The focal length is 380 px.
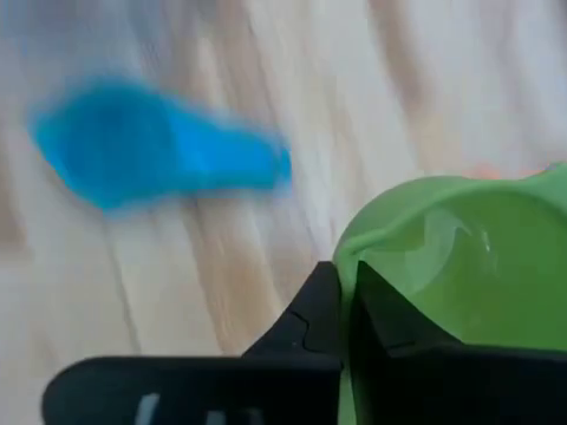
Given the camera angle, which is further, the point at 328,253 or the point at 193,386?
the point at 328,253

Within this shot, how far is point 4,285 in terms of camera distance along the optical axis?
8.59 inches

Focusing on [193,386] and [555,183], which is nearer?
[193,386]

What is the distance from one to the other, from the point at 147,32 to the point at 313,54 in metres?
0.116

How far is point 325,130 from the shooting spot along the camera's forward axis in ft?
0.902

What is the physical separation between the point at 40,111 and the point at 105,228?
0.081m

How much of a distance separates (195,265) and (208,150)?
7.3 centimetres

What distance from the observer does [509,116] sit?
0.314 meters

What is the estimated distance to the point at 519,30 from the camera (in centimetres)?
32.9

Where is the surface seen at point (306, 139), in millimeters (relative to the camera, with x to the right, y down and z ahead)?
(16, -51, 271)

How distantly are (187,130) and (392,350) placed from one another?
0.186 meters

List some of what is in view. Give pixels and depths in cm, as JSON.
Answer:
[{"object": "green measuring cup", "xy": [481, 273], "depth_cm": 12.1}]

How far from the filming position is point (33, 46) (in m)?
0.239

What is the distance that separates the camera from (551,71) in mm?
331

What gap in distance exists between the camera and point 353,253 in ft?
0.313

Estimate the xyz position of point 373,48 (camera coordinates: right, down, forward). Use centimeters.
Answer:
(7.0, -12.6, 29.4)

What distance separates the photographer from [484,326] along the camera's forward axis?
0.120 m

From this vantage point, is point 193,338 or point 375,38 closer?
point 193,338
